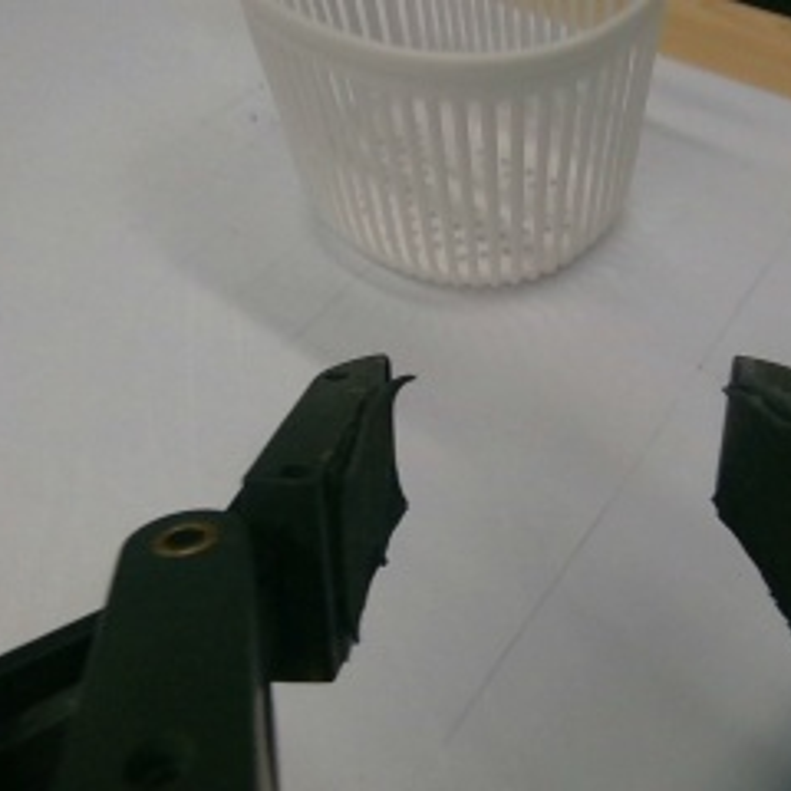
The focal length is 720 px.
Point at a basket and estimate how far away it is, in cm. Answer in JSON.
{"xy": [463, 103], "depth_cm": 17.6}
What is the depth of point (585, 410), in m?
0.22
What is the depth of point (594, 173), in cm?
22.2
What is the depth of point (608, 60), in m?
0.18
